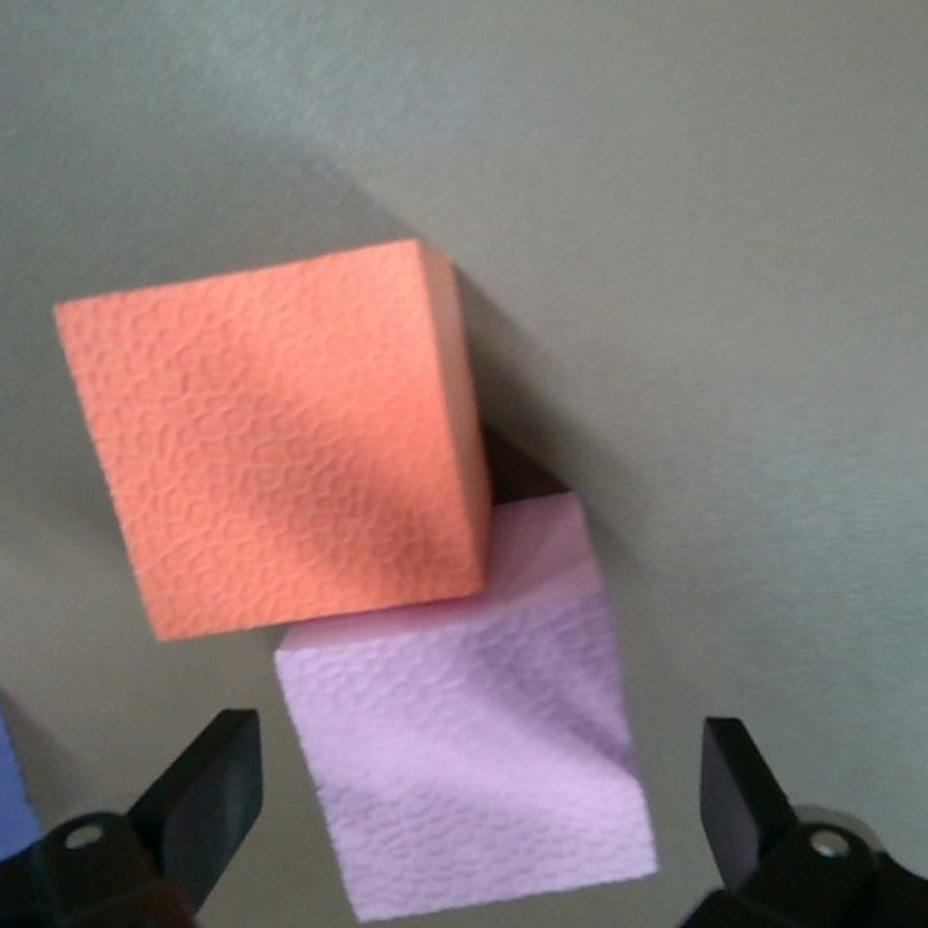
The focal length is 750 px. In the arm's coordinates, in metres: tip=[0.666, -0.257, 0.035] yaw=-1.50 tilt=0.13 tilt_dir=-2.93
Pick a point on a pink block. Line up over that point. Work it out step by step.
Pink block: at (466, 753)
Where the gripper would land: (482, 755)
Error right in the picture ≈ -0.002 m
Error up in the picture ≈ 0.018 m
Picture right, in the arm's axes = (cos(yaw), sin(yaw)) = (cos(-1.50), sin(-1.50)) = (0.071, -0.997)
Picture up, in the arm's axes = (-sin(yaw), cos(yaw)) = (0.997, 0.071)
Move = error right * picture right + error up * picture up = -0.002 * (0.071, -0.997) + 0.018 * (0.997, 0.071) = (0.018, 0.003) m
New position = tip + move = (0.666, -0.257) + (0.018, 0.003) = (0.684, -0.254) m
Distance to move = sqrt(0.018^2 + 0.003^2) = 0.018 m
Lined up already (within 0.02 m)? 0.018 < 0.02, so yes
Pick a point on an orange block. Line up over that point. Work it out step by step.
Orange block: at (275, 464)
Where the gripper would land: (482, 755)
Error right in the picture ≈ -0.031 m
Error up in the picture ≈ 0.071 m
Picture right, in the arm's axes = (cos(yaw), sin(yaw)) = (cos(-1.50), sin(-1.50)) = (0.071, -0.997)
Picture up, in the arm's axes = (-sin(yaw), cos(yaw)) = (0.997, 0.071)
Move = error right * picture right + error up * picture up = -0.031 * (0.071, -0.997) + 0.071 * (0.997, 0.071) = (0.069, 0.036) m
New position = tip + move = (0.666, -0.257) + (0.069, 0.036) = (0.735, -0.221) m
Distance to move = sqrt(0.069^2 + 0.036^2) = 0.078 m
Lined up already (within 0.02 m)? 0.078 >= 0.02, so no
